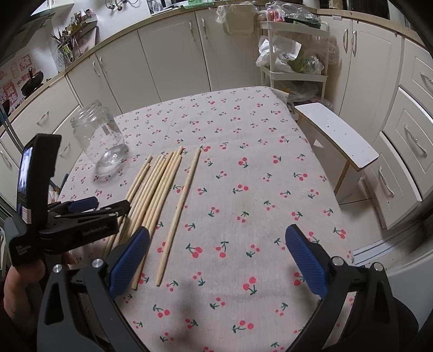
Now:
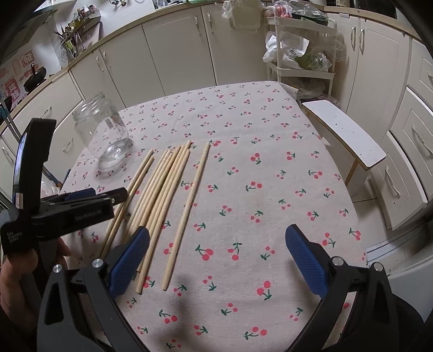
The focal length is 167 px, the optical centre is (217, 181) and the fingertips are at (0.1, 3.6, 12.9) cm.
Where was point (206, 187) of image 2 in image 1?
[196, 190]
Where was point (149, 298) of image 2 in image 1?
[144, 293]
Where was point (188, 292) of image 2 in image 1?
[179, 287]
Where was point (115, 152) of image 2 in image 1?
[112, 157]
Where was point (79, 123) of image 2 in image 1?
[77, 130]
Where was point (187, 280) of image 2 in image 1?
[178, 276]
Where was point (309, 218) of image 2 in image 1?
[293, 218]
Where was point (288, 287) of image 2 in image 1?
[273, 282]
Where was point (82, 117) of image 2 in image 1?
[80, 125]
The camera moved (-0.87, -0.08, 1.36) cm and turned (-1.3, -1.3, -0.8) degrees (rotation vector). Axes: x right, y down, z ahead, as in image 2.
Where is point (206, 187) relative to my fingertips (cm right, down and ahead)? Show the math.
Match in image 1: (196, 190)
Lens distortion: small
Corrected for the turn = (196, 190) rotated by (1.3, 1.3, 0.8) degrees = (200, 186)
Shift in x = 200 - 206 = -6 px, too small to triangulate
Depth ~ 19.6 cm
Right of the camera = (x - centre x) * depth / focal length = (206 - 217) * 19.6 / 167 = -1.3 cm
Down from the camera = (y - centre y) * depth / focal length = (187 - 181) * 19.6 / 167 = 0.7 cm
Offset = (right, down, depth) - fingertips = (-1.3, 0.7, 19.6) - (0.1, 3.6, 12.9) = (-1.4, -2.9, 6.7) cm
Between the fingers? no
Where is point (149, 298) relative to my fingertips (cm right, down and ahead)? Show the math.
Match in image 1: (144, 293)
Lens distortion: significant, but it mostly cancels in the depth
Corrected for the turn = (144, 293) rotated by (1.3, 1.3, 0.8) degrees = (148, 286)
Shift in y = 286 - 298 = -12 px
Pixels from centre = 286 - 181 = 105 px
Depth = (focal length * move down - pixels from centre * move ahead) / shift = (167 * (-0.08) - 105 * 1.36) / (-12) = (-13.36 - 142.8) / (-12) = -156.16 / (-12) = 13.0 cm
Right of the camera ~ -7.0 cm
Down from the camera ~ 12.0 cm
Offset = (right, down, depth) - fingertips = (-7.0, 12.0, 13.0) - (0.1, 3.6, 12.9) = (-7.1, 8.4, 0.1) cm
Between the fingers? no
